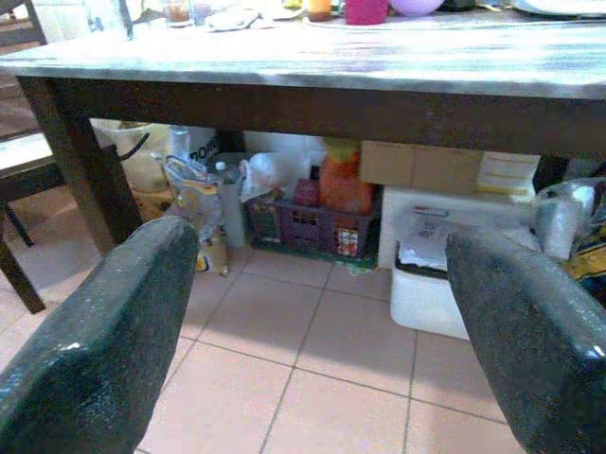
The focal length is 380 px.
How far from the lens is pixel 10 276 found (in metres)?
1.030

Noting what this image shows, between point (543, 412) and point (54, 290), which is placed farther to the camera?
point (54, 290)

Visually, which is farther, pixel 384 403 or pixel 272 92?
pixel 384 403

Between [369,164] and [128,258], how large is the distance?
98.5cm

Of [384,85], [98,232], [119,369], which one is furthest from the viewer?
[98,232]

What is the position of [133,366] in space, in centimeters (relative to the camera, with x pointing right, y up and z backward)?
(-2.9, -2.5, -6.5)

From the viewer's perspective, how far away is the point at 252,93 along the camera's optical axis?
0.512 meters

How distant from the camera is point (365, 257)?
120.5 centimetres

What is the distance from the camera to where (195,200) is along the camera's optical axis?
1.091 meters

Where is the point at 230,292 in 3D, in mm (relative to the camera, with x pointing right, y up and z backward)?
(-218, -210, -1146)

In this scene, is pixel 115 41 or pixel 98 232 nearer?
pixel 115 41

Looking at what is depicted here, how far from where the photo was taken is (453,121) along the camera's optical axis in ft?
1.473

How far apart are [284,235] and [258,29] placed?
2.221ft

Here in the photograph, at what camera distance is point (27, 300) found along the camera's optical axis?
1086 mm

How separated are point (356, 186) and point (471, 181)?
11.94 inches

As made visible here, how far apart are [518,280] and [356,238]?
43.74 inches

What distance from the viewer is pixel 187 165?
1160 millimetres

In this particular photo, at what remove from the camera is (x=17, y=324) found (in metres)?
1.090

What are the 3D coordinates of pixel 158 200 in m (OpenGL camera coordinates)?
(-0.517, 0.080, -1.368)

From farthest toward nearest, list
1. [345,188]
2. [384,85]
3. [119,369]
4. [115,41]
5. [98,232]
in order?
1. [345,188]
2. [98,232]
3. [115,41]
4. [384,85]
5. [119,369]

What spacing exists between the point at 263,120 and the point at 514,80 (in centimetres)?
30.8

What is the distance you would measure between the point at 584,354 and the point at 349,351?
949 millimetres

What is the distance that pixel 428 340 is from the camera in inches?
37.94
